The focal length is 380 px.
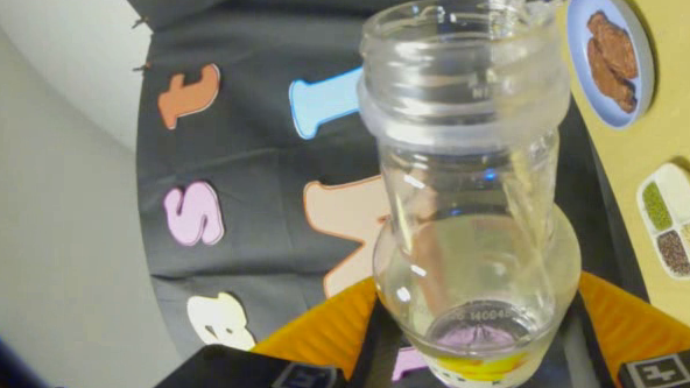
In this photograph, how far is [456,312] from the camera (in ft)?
0.33

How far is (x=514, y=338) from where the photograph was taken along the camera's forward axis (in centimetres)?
9.8

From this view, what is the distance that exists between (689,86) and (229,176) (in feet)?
3.48

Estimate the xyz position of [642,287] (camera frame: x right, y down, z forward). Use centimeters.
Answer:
(53.8, 24.4, 55.9)

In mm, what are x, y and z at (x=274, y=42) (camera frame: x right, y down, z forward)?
(-249, -509, 1097)

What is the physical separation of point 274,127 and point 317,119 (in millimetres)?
141

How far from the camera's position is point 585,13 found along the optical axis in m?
0.38

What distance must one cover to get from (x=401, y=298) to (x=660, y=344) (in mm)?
76

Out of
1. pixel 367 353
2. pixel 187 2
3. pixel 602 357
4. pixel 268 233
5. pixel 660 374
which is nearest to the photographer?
pixel 660 374

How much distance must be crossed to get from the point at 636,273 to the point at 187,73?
1506 mm

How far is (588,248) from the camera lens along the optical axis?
24.61 inches

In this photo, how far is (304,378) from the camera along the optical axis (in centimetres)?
8.6

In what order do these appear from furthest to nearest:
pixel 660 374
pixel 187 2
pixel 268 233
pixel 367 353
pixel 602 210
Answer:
pixel 187 2, pixel 268 233, pixel 602 210, pixel 367 353, pixel 660 374

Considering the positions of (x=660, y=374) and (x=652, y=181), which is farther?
(x=652, y=181)

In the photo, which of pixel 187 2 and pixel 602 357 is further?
pixel 187 2

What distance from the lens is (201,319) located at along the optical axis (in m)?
1.08

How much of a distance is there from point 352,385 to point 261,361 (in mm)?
24

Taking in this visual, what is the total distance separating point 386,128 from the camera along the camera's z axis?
0.08 meters

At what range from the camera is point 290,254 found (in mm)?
923

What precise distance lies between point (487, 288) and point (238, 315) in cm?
103.4

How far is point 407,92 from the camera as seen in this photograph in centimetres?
6.9

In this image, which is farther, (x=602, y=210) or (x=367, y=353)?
(x=602, y=210)

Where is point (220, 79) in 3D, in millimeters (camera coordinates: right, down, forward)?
(-434, -391, 1174)
